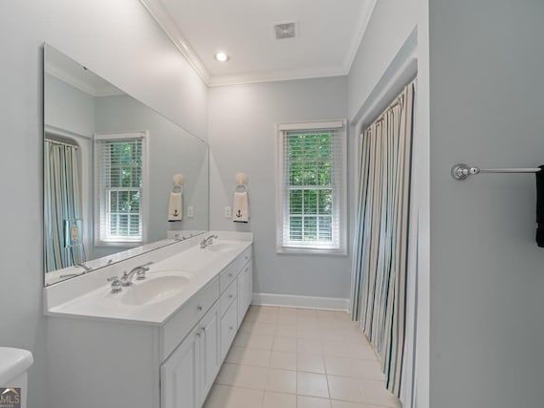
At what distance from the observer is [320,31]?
7.25 ft

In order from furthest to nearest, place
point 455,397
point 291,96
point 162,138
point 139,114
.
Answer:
1. point 291,96
2. point 162,138
3. point 139,114
4. point 455,397

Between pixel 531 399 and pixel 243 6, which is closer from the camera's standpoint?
pixel 531 399

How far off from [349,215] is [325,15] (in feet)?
6.45

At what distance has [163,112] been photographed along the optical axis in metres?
2.08

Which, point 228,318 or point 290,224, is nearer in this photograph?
point 228,318

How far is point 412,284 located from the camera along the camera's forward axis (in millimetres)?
1367

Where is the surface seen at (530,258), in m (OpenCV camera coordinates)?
(1.11, 0.24, 1.07)

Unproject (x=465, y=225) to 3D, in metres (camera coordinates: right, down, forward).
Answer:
(0.84, 0.09, 1.07)

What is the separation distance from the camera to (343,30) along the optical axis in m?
2.21

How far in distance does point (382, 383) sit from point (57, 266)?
2172mm

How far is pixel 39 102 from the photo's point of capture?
1.05 meters

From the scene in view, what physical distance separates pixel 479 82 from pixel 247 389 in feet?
7.20

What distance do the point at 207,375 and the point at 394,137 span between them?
1994 mm

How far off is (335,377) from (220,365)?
0.85 metres

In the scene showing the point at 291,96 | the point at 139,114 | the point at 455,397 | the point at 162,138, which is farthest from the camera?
the point at 291,96

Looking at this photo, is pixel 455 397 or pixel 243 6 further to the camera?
pixel 243 6

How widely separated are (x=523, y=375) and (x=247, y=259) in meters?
2.11

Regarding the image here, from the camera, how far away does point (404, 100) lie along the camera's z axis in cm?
151

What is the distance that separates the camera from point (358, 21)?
82.2 inches

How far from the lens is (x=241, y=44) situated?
2.36 metres

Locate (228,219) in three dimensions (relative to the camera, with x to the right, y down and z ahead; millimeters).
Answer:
(-566, 196, 3026)

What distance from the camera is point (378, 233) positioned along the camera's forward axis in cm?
201
